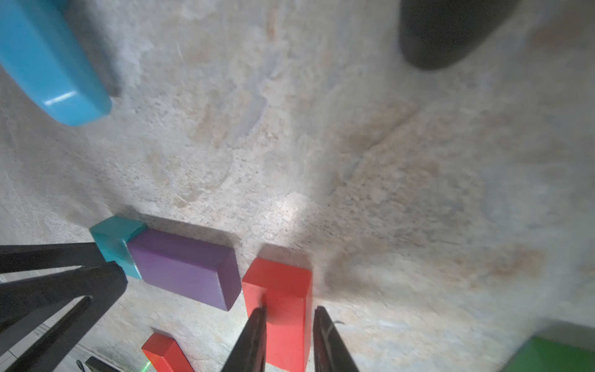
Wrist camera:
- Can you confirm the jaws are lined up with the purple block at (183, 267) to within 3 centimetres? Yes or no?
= no
